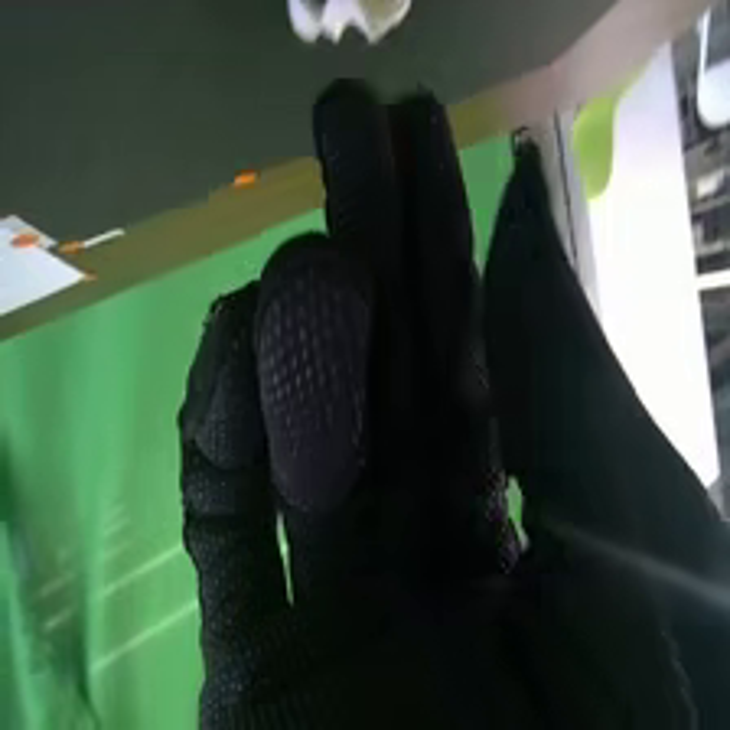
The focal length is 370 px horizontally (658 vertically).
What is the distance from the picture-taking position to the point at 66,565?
1.03m

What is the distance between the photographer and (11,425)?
99.3 centimetres

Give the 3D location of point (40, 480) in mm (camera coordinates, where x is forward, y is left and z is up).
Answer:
(1015, 912, -185)

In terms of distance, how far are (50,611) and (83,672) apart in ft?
0.43

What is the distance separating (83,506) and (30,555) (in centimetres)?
13.3

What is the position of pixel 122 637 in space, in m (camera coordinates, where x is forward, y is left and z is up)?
(1.076, 0.727, -0.456)

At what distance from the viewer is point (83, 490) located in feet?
3.44

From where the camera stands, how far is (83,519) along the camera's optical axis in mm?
1047

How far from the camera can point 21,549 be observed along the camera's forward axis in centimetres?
99.6

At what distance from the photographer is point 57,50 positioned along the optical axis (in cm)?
13.0

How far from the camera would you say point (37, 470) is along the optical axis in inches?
39.83

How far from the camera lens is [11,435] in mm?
993
